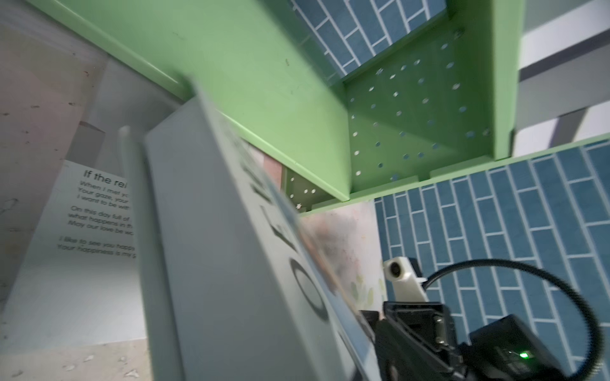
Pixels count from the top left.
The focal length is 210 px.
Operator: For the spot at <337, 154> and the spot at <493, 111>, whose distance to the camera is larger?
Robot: Between the spot at <337, 154> and the spot at <493, 111>, the object deeper in the scene is the spot at <337, 154>.
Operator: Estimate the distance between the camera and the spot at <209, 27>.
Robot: The spot at <209, 27> lies at roughly 15.7 cm from the camera.
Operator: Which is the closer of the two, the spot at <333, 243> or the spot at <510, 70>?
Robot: In this photo, of the spot at <333, 243> and the spot at <510, 70>, the one closer to the camera is the spot at <510, 70>.
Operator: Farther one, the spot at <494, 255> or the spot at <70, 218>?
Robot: Between the spot at <70, 218> and the spot at <494, 255>, the one that lies farther from the camera is the spot at <494, 255>.
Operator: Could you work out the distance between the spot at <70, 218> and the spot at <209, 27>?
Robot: Going straight from the spot at <70, 218> to the spot at <209, 27> covers 15.7 cm.
